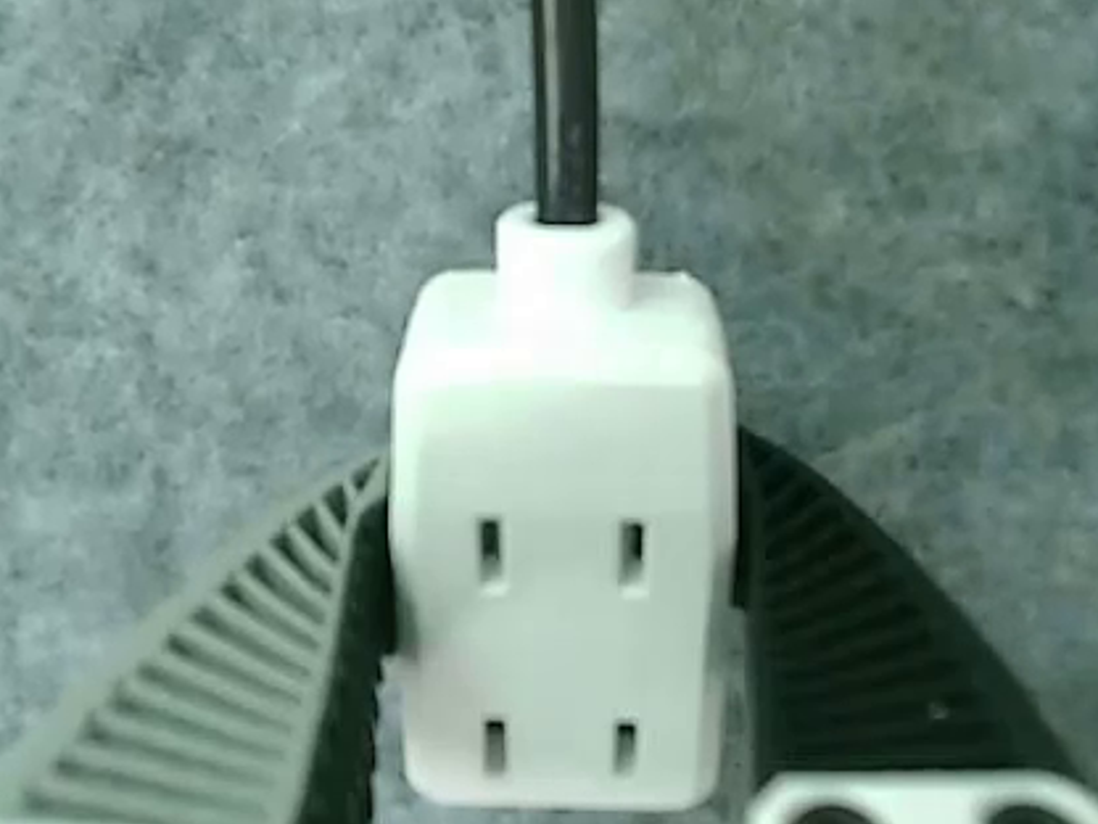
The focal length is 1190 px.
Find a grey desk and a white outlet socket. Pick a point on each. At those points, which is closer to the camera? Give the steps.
Grey desk: at (51, 27), depth ≈ 13.2 cm
White outlet socket: at (563, 584), depth ≈ 10.4 cm
Comparison: 10.4 < 13.2
Closer: white outlet socket
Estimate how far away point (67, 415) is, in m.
0.14
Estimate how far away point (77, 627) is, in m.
0.14
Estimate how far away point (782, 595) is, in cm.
9.8
